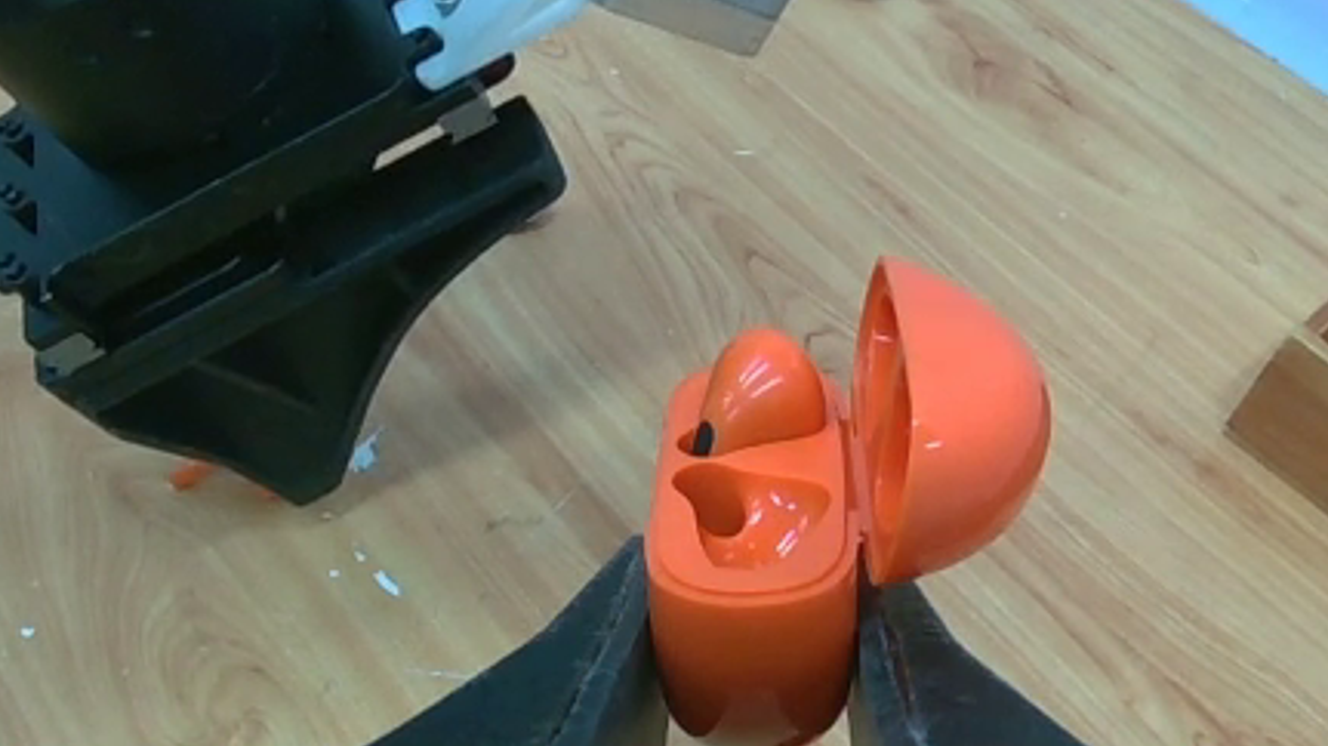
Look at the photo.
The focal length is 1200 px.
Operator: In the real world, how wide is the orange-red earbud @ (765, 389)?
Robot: ~0.012 m
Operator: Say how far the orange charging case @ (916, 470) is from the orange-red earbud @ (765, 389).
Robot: ~0.029 m
